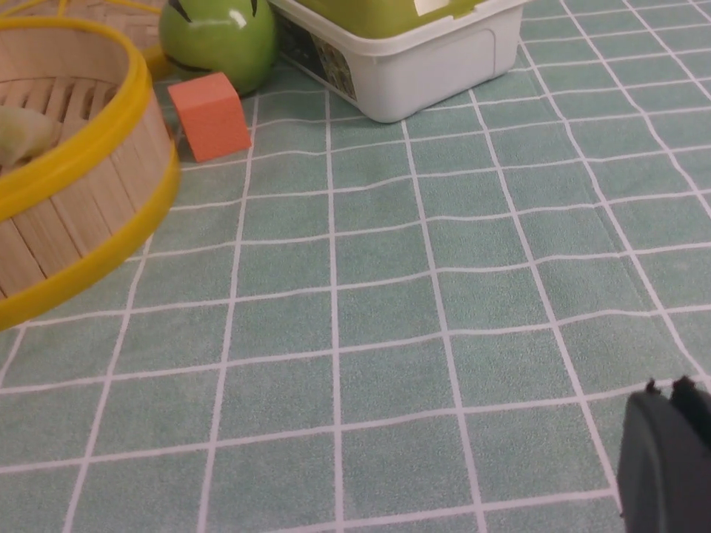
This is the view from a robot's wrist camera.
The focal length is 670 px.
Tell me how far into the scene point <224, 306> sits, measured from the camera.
Roughly 0.317 m.
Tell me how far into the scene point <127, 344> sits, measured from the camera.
Roughly 0.306 m.
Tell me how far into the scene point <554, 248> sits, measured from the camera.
Roughly 0.317 m.
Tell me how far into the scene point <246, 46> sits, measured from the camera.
Roughly 0.430 m.
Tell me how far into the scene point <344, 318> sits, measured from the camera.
Roughly 0.301 m.
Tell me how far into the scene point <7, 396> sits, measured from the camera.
Roughly 0.292 m.
